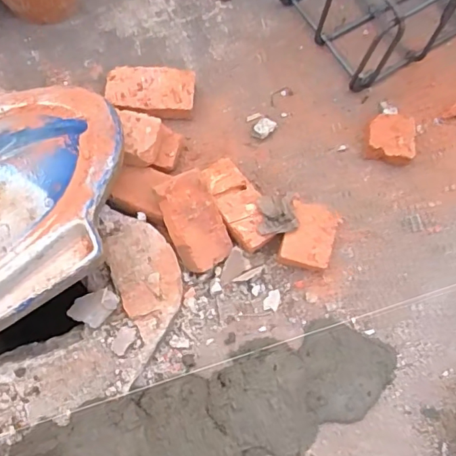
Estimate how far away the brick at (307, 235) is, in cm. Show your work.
Opposite edges: (320, 204), (302, 267)
Physical size ≈ 11.1 cm
Apparent size = √((320 - 302)² + (267 - 204)²) = 66 px
Focal length ≈ 520 px
Depth = focal length · physical size / apparent size = 520 · 11.1 / 66 = 87.5 cm
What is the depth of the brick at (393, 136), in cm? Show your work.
Opposite edges: (364, 139), (415, 139)
Physical size ≈ 9.1 cm
Apparent size = 415 - 364 = 51 px
Depth = focal length · physical size / apparent size = 520 · 9.1 / 51 = 92.8 cm
